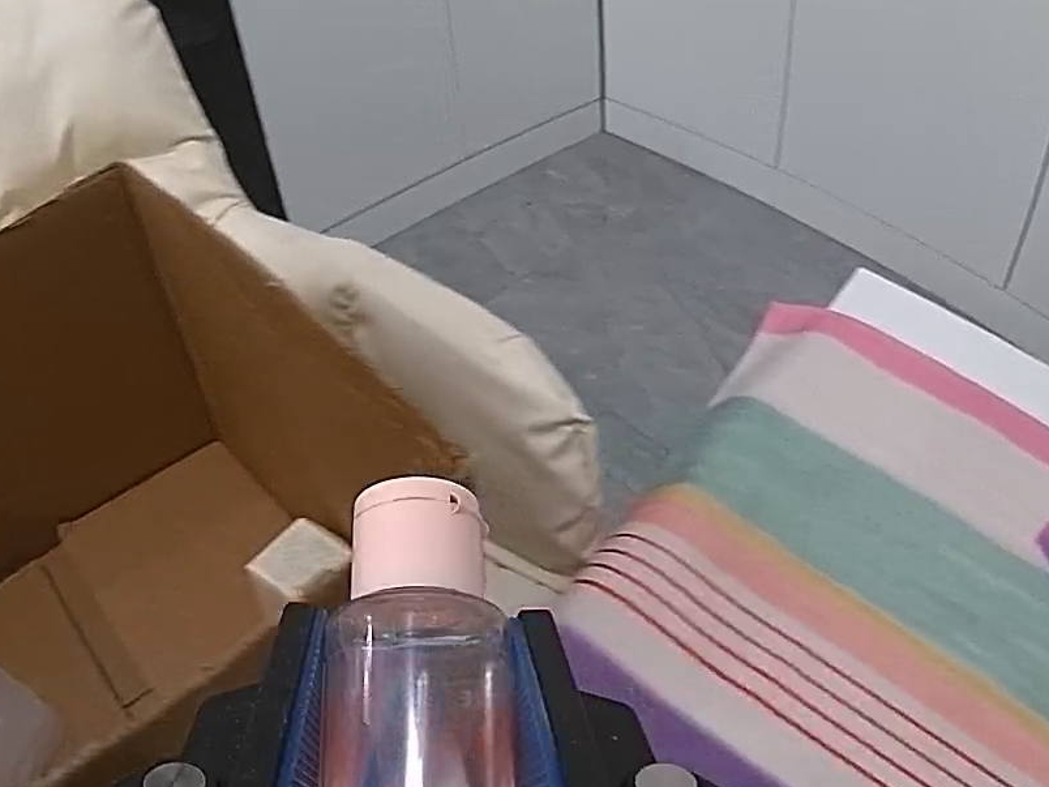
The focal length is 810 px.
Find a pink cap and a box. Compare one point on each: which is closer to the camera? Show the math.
Pink cap: at (414, 529), depth ≈ 11.6 cm
Box: at (94, 411), depth ≈ 46.2 cm
Depths: 11.6 < 46.2
Answer: pink cap
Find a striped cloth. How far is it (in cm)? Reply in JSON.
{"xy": [834, 624], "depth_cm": 34.8}
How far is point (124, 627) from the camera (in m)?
0.44
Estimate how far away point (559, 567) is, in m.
0.44
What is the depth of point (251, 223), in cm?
54.5
